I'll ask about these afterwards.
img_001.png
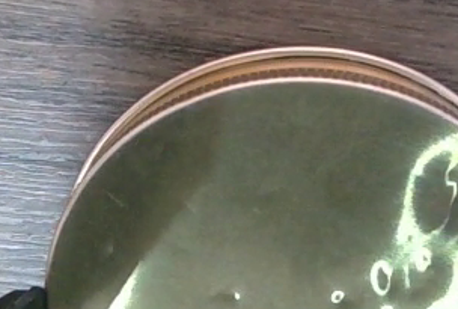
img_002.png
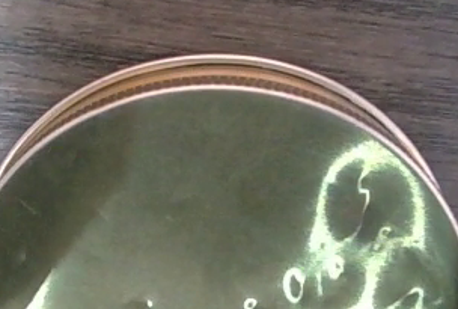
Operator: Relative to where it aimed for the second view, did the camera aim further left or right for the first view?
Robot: left
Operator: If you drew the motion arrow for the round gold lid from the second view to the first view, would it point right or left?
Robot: right
